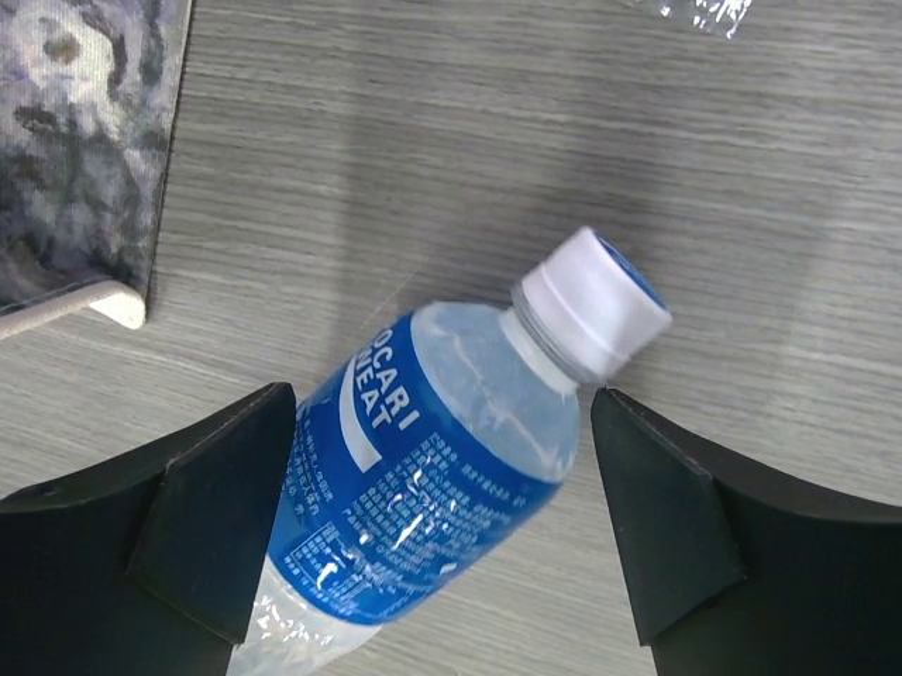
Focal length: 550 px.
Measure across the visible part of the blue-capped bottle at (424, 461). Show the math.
Actual size ≈ 5.7 cm
Edges: (342, 368), (496, 544)
Apparent size = √((496 - 342)² + (544 - 368)²) = 234 px
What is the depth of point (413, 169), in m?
0.166
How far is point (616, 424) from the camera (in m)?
0.131
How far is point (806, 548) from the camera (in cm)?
6.1
